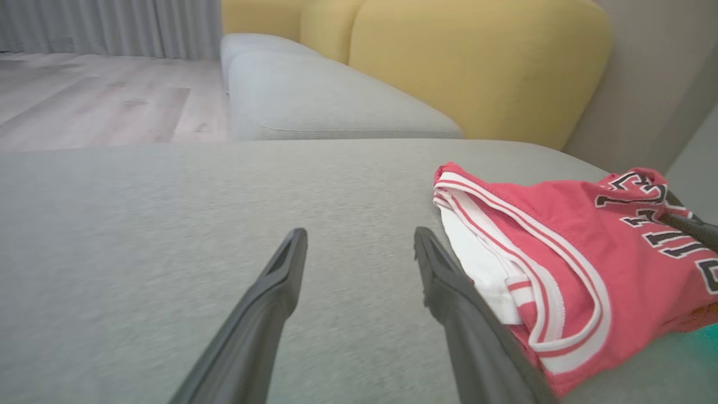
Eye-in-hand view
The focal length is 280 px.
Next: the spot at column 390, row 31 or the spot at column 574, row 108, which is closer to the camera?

The spot at column 574, row 108.

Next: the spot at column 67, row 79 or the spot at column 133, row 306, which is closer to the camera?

The spot at column 133, row 306.

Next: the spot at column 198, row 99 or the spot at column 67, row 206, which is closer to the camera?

The spot at column 67, row 206.

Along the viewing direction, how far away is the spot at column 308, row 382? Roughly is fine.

13 cm.

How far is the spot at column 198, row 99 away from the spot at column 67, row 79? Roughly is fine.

97 cm.

